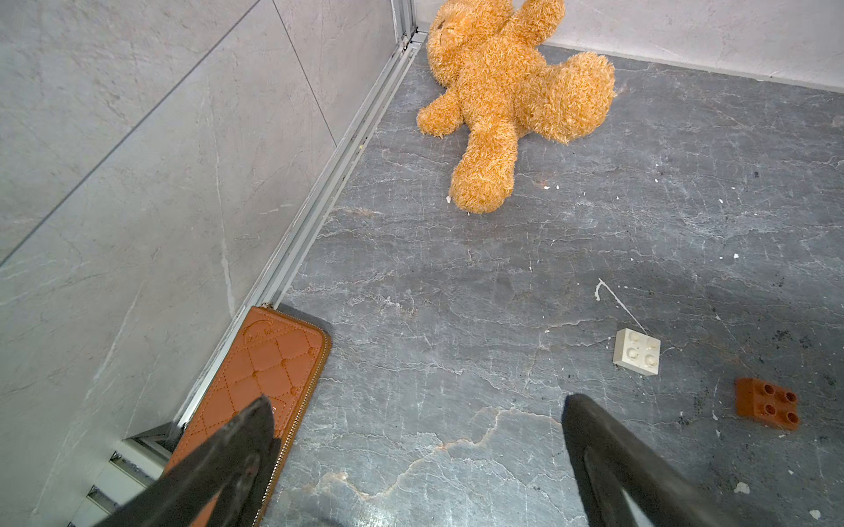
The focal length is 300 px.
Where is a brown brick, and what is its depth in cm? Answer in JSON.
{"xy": [767, 403], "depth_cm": 25.6}
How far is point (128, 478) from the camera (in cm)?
29.9
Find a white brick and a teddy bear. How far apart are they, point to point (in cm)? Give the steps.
White brick: at (636, 352), depth ≈ 28.4 cm
Teddy bear: at (507, 92), depth ≈ 35.8 cm
Gap in the image plane ≈ 29.1 cm
Depth gap = 35.8 - 28.4 = 7.4 cm
Total distance = √(gap in the image plane² + depth gap²) = √(29.1² + 7.4²) = 30.0 cm
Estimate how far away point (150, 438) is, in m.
0.335
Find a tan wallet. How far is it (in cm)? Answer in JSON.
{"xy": [261, 364], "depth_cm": 29.9}
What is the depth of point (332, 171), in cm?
49.3
